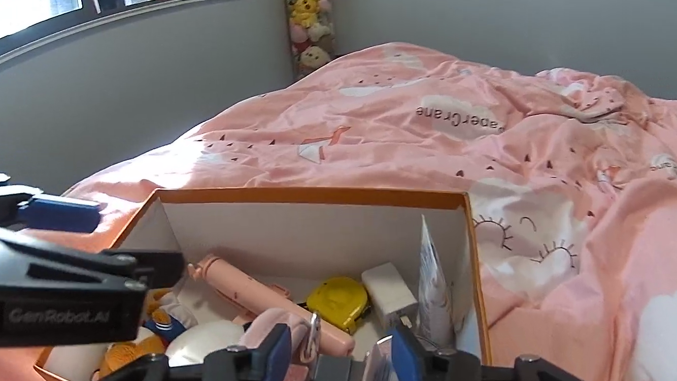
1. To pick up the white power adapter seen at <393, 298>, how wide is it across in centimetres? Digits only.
3.6
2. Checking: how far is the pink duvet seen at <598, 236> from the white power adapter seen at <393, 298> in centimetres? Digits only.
26.0
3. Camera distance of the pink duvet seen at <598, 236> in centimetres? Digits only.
36.9
